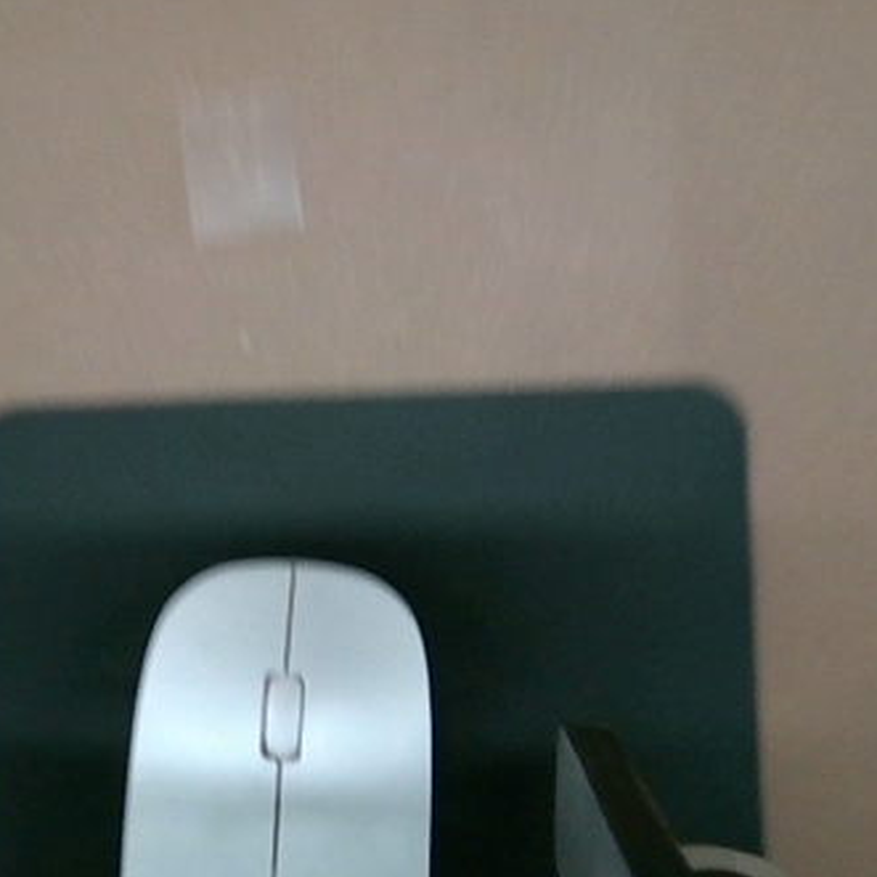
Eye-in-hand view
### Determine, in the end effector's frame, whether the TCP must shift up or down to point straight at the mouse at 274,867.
Down.

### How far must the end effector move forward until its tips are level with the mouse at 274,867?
About 0.4 in.

